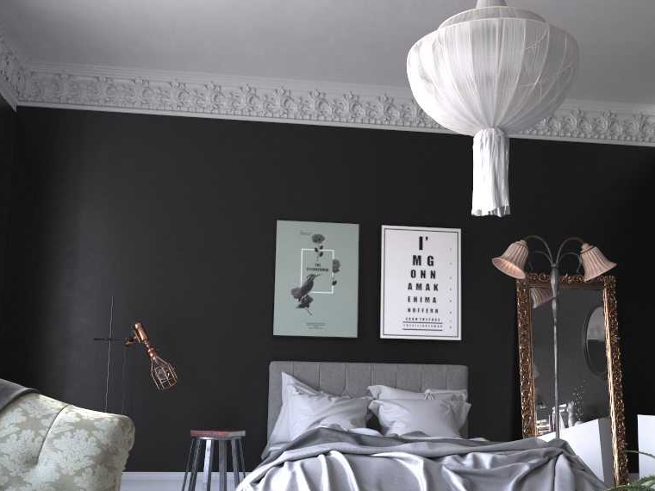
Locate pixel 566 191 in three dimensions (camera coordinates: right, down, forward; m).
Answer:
(2.33, -0.52, 7.41)

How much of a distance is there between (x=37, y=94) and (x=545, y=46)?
5174 millimetres

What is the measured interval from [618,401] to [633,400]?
0.27 m

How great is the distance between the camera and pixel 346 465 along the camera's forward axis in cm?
416

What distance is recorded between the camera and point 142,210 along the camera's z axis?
22.8ft

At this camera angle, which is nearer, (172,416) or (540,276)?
(172,416)

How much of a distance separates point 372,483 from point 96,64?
15.5 ft

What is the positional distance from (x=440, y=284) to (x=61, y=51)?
154 inches

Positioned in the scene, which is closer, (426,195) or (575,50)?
(575,50)

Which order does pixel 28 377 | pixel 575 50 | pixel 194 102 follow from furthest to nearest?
pixel 194 102 > pixel 28 377 > pixel 575 50

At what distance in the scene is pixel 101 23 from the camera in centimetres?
625

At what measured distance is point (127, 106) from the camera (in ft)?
23.3

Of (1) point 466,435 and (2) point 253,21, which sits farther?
(1) point 466,435

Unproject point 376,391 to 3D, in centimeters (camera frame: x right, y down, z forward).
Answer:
(43, 128, 663)

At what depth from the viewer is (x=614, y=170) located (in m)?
7.51

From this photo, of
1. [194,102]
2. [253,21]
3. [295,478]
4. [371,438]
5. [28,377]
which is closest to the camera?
[295,478]

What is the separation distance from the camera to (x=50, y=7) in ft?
19.8

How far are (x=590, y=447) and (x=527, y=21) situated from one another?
4808mm

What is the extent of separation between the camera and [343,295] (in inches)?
274

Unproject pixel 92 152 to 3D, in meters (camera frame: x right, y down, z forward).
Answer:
(-2.10, -0.83, 7.01)

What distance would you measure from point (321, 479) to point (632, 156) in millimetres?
5101

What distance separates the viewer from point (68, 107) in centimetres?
703

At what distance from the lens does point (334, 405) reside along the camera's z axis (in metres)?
6.14
